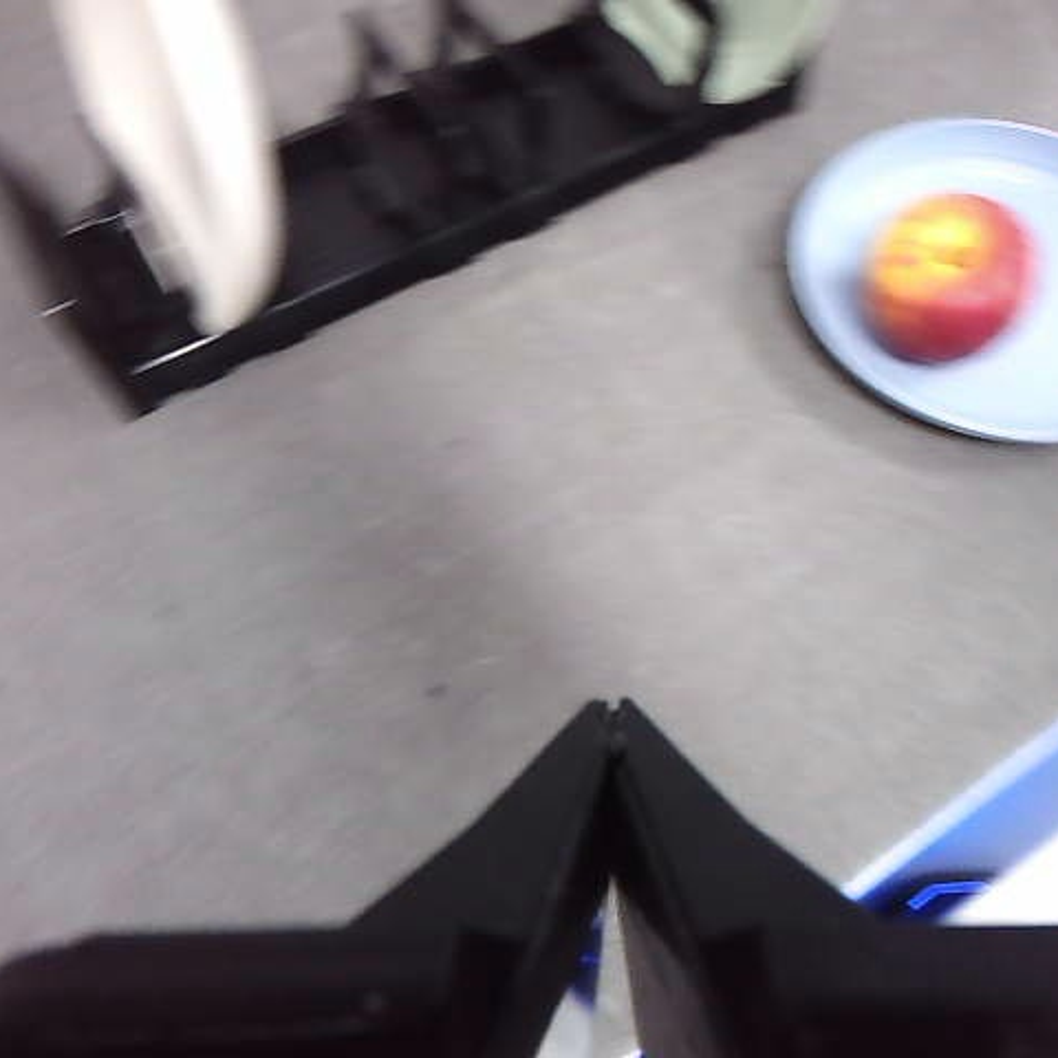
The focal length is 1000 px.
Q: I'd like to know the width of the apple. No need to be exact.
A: Approximately 75 mm.
